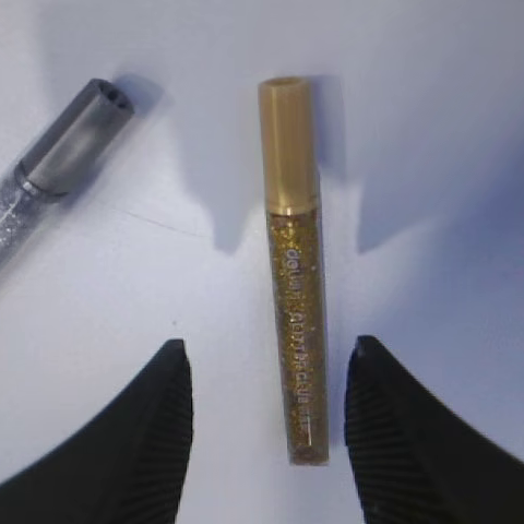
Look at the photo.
**Question:** What distance separates the gold glue pen from the camera?
1) 0.147 m
2) 0.254 m
3) 0.085 m
**Answer:** 1

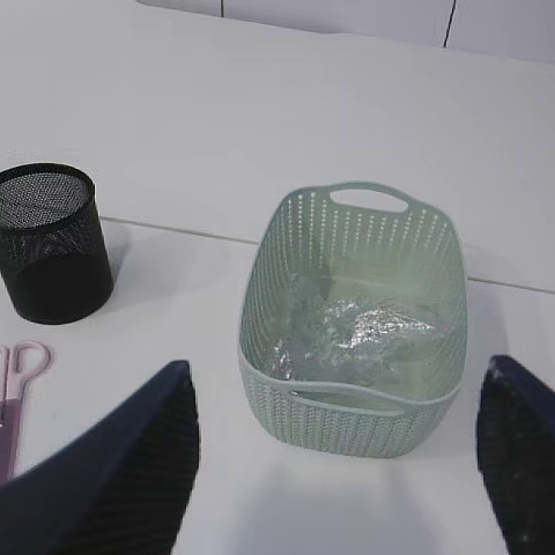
**Question:** What distance separates the basket at 357,334 from the camera?
1) 0.434 m
2) 0.736 m
3) 0.256 m
**Answer:** 1

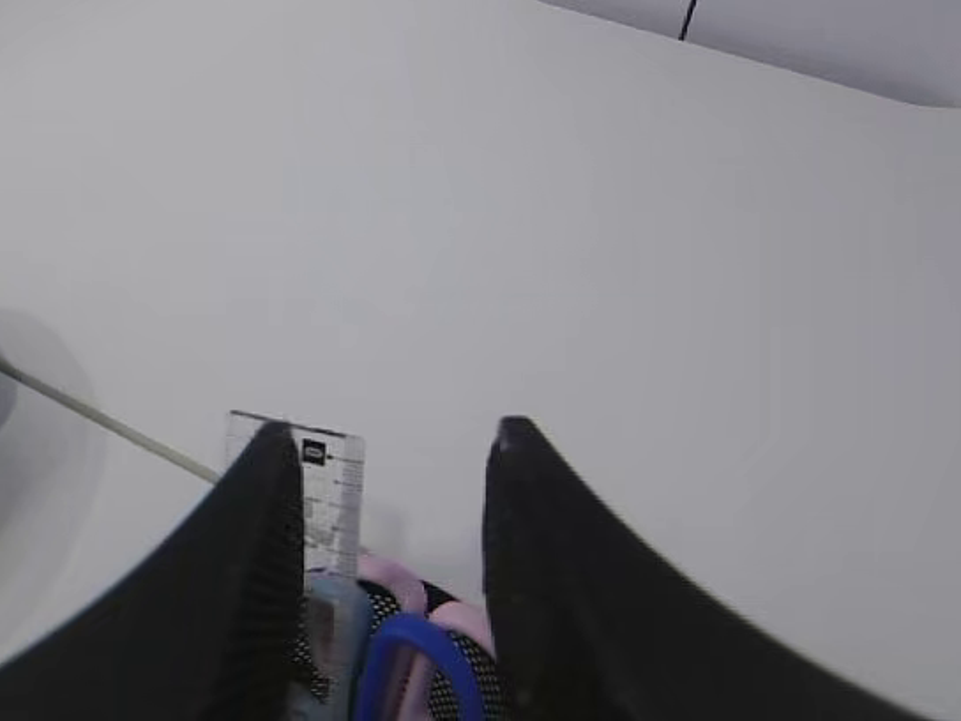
**Question:** What distance separates the scissors at 407,658 from the camera?
1) 0.110 m
2) 0.179 m
**Answer:** 2

